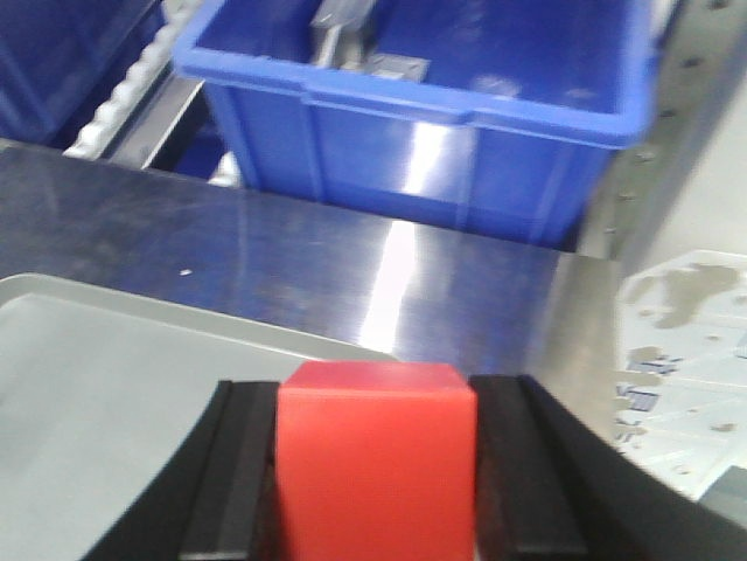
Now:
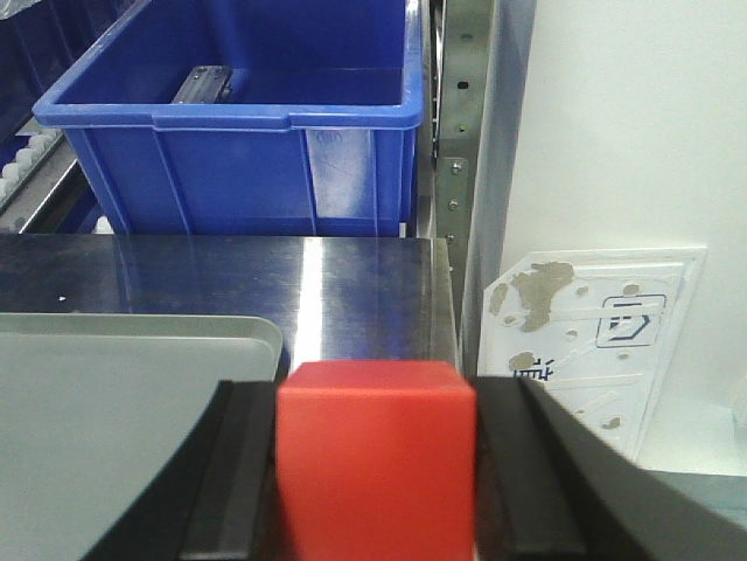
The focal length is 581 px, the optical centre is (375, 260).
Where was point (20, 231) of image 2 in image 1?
[144, 166]
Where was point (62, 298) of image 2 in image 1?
[184, 272]
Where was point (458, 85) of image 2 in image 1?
[684, 62]
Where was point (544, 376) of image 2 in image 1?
[664, 372]
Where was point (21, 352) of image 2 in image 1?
[143, 340]
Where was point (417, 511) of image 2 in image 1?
moved
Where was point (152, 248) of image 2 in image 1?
[281, 219]
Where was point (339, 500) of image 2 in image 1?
moved
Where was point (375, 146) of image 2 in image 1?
[568, 157]
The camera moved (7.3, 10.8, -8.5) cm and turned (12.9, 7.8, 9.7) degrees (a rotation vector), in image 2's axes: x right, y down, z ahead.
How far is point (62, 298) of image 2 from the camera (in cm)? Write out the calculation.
Same point in image 1: (184, 272)
Lens distortion: small
Corrected for the turn = (184, 272) rotated by (-12.9, -7.8, -9.7) degrees = (99, 453)
Shift in y = 453 - 298 = 155 px
Pixels from centre = 453 - 260 = 193 px
Depth = (focal length · move down - pixels from centre · move ahead) / shift = (581 · 10.8 - 193 · (-8.5)) / 155 = (6274.8 - (-1640.5)) / 155 = 7915.3 / 155 = 51.1 cm
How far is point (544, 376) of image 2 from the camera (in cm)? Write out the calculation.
Same point in image 1: (664, 372)
Lens distortion: small
Corrected for the turn = (664, 372) rotated by (-12.9, -7.8, -9.7) degrees = (610, 459)
Shift in y = 459 - 376 = 83 px
Pixels from centre = 459 - 260 = 199 px
Depth = (focal length · move down - pixels from centre · move ahead) / shift = (581 · 10.8 - 199 · (-8.5)) / 83 = (6274.8 - (-1691.5)) / 83 = 7966.3 / 83 = 96.0 cm
